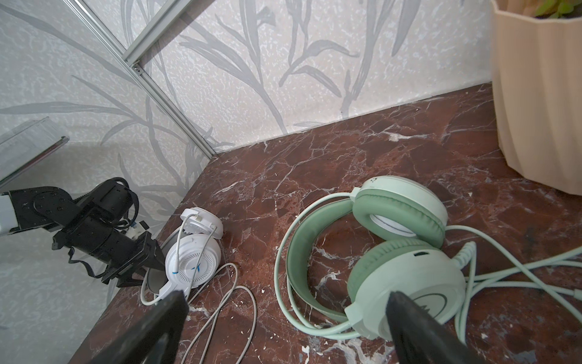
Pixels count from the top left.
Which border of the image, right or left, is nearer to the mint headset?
Right
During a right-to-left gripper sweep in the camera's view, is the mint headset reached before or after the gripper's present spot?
Before
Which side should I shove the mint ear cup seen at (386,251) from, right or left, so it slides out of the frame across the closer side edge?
Left
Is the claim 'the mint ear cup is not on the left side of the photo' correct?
Yes
